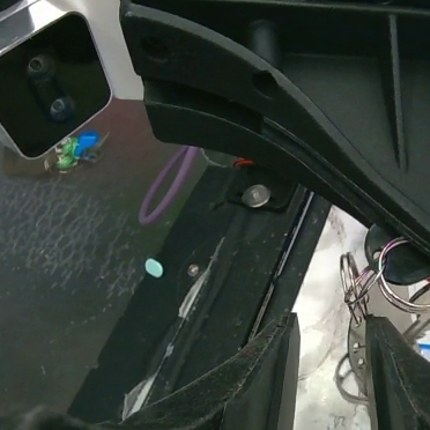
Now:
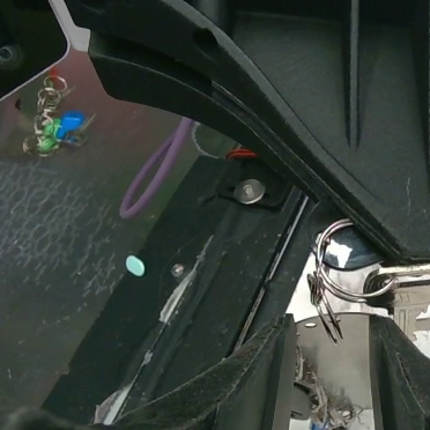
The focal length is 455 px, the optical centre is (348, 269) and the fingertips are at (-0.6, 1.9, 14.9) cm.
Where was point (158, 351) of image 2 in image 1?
[179, 344]
